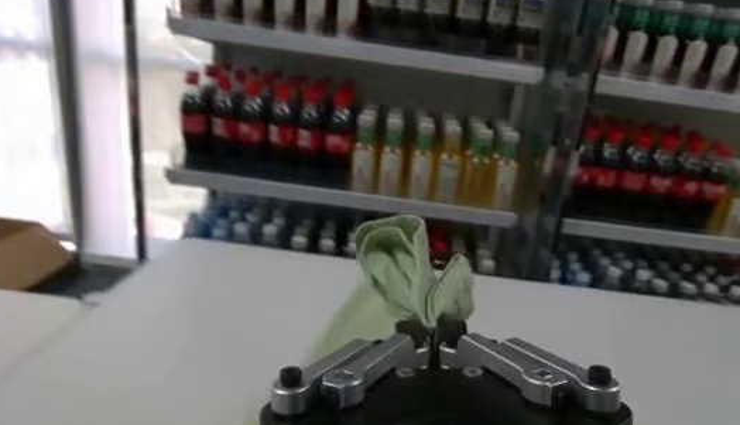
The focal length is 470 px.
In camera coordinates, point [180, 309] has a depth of 51.2 centimeters.
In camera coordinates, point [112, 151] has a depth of 185.5 centimeters.
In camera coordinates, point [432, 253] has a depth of 119.6 centimeters.
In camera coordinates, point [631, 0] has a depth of 105.7 centimeters.
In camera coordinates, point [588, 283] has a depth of 120.3 centimeters.
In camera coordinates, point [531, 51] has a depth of 109.2 centimeters.
